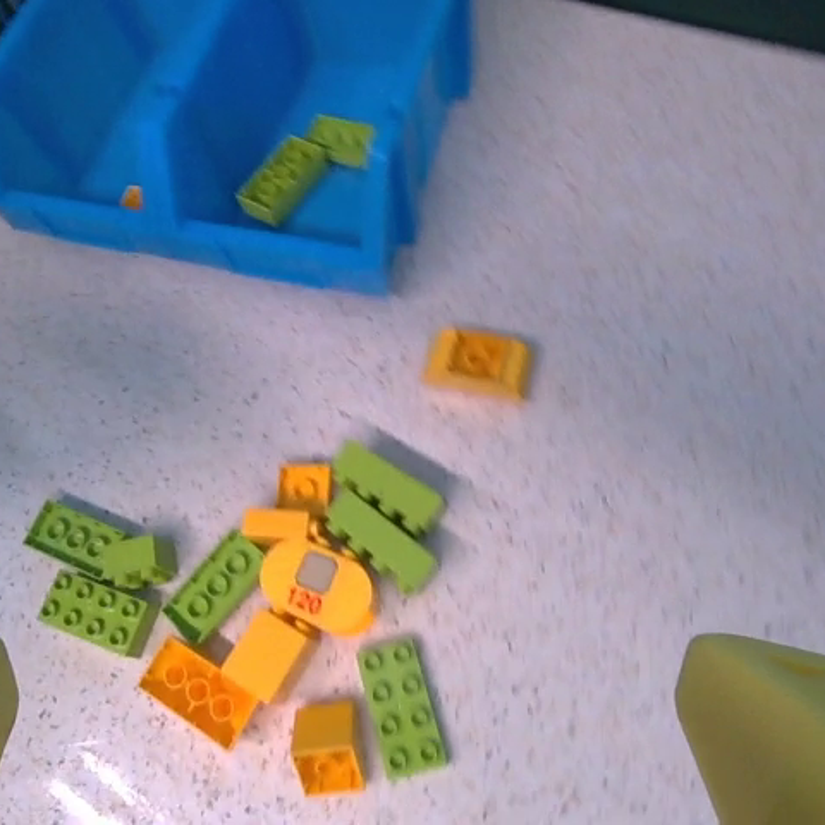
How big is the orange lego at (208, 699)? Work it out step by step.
Real size: about 6.2 cm
Edge pixels: (154, 661), (245, 725)
Size in the image = sqrt((245 - 154)^2 + (725 - 661)^2) = 111 px
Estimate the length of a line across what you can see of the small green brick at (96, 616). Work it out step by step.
Real size: about 3.0 cm
Edge pixels: (87, 640), (108, 589)
Size in the image = sqrt((108 - 87)^2 + (640 - 589)^2) = 55 px
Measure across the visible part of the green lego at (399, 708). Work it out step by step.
Real size: about 3.1 cm
Edge pixels: (373, 716), (430, 699)
Size in the image = sqrt((430 - 373)^2 + (716 - 699)^2) = 59 px
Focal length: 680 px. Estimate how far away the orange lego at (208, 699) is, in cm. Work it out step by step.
Depth = focal length * real size / size in the image = 680 * 6.2 / 111 = 38.0 cm
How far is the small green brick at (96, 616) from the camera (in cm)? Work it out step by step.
Depth = focal length * real size / size in the image = 680 * 3.0 / 55 = 37.1 cm
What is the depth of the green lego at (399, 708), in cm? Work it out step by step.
Depth = focal length * real size / size in the image = 680 * 3.1 / 59 = 35.7 cm
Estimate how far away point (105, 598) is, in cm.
38.7
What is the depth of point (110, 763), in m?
0.37
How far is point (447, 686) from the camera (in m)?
0.35
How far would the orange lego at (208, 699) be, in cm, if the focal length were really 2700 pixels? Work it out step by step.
Depth = focal length * real size / size in the image = 2700 * 6.2 / 111 = 150.8 cm
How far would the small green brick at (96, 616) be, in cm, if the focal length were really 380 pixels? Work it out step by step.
Depth = focal length * real size / size in the image = 380 * 3.0 / 55 = 20.7 cm
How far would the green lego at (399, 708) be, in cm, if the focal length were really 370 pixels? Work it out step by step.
Depth = focal length * real size / size in the image = 370 * 3.1 / 59 = 19.4 cm
